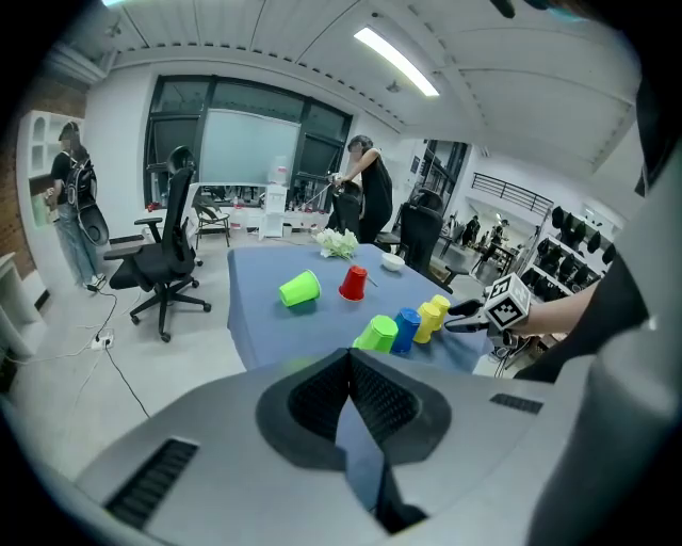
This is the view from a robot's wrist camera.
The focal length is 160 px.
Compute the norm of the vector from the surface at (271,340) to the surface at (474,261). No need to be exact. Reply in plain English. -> Around 4.3 m, point to point.
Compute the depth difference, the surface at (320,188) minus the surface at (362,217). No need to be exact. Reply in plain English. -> Roughly 1.7 m farther from the camera.
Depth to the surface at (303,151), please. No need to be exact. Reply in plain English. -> Estimated at 2.6 m.
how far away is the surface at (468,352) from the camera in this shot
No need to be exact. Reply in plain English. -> I'd say 0.3 m.
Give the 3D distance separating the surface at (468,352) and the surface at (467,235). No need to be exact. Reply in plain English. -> ~4.4 m
